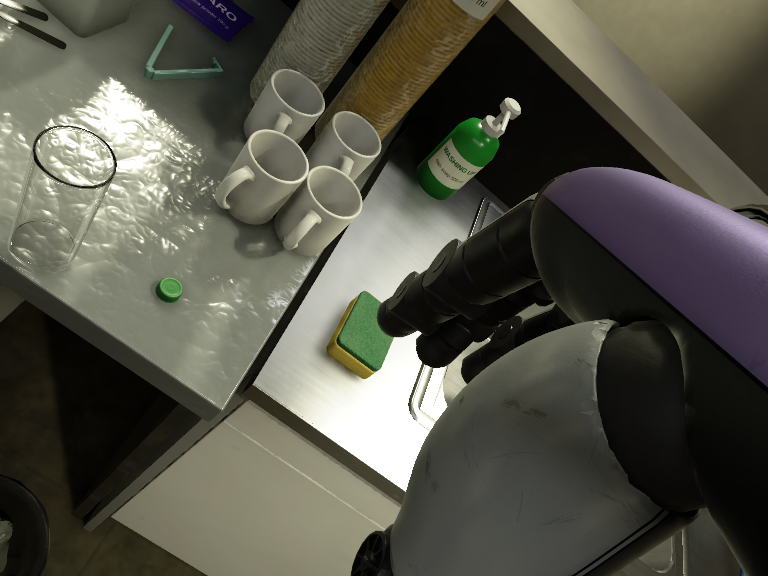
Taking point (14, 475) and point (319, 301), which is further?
point (14, 475)

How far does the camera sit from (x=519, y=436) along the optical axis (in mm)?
128

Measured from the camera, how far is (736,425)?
99 mm

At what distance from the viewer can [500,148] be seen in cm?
112.9

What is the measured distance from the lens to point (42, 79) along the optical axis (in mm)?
715

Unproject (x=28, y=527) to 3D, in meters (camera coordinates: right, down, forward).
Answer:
(-0.608, 0.410, 1.065)

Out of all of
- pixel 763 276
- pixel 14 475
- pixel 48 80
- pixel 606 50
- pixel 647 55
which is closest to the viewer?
pixel 763 276

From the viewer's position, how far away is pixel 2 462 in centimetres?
127.4

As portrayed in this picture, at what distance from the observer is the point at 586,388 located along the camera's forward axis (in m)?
0.12

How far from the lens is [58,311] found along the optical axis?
617 mm

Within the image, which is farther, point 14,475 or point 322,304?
point 14,475

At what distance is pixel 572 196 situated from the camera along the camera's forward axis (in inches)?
7.20

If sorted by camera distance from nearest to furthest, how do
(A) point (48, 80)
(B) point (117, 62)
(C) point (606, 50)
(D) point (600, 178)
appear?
(D) point (600, 178), (A) point (48, 80), (B) point (117, 62), (C) point (606, 50)

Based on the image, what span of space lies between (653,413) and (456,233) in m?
0.92

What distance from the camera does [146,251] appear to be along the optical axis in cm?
68.4

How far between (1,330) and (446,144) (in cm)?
109.0

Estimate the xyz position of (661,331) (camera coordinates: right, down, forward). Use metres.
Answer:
(0.056, 0.009, 0.125)

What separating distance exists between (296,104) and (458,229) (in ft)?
1.09

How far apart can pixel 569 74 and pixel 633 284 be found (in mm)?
966

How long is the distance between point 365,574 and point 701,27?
7.750 feet

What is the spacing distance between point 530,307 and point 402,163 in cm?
35.4

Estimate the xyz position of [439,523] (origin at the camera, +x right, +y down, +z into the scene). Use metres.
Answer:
(0.013, 0.053, 0.141)

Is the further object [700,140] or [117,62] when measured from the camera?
[700,140]
